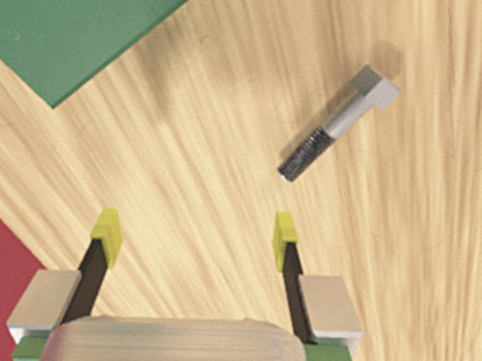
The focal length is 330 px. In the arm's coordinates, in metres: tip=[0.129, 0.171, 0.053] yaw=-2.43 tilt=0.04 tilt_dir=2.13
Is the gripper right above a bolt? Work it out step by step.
Bolt: pixel (340, 120)
Where the gripper would land: (203, 158)
Error right in the image ≈ 0.064 m
Error up in the image ≈ 0.032 m
Image right, in the arm's axes = (cos(yaw), sin(yaw)) = (cos(-2.43), sin(-2.43)) = (-0.757, -0.653)
Image up, in the arm's axes = (-sin(yaw), cos(yaw)) = (0.653, -0.757)
Move = error right * image right + error up * image up = 0.064 * (-0.757, -0.653) + 0.032 * (0.653, -0.757) = (-0.028, -0.066) m
New position = tip + move = (0.129, 0.171) + (-0.028, -0.066) = (0.101, 0.105) m
Length of the move = sqrt((-0.028)^2 + (-0.066)^2) = 0.072 m
Lined up (within 0.02 m)? 0.072 >= 0.02, so no
